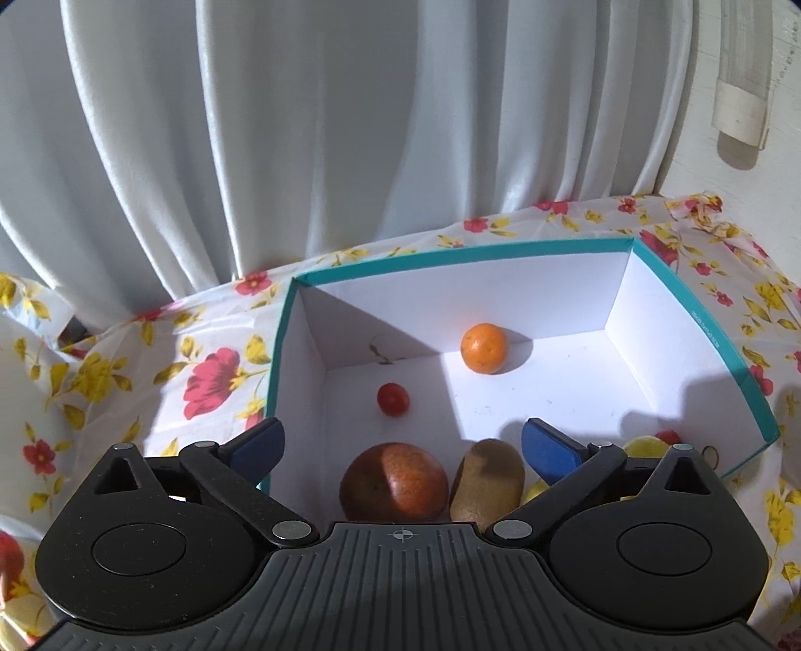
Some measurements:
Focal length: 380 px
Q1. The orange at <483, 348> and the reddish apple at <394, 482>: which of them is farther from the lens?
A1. The orange.

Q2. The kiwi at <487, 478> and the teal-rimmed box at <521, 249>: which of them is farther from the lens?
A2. The teal-rimmed box.

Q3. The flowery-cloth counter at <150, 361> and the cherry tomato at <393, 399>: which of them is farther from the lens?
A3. The flowery-cloth counter.

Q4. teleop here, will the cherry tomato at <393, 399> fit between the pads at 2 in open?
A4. Yep.

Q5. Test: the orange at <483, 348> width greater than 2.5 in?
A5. Nope.

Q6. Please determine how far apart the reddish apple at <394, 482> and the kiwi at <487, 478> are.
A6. Roughly 2.4 in.

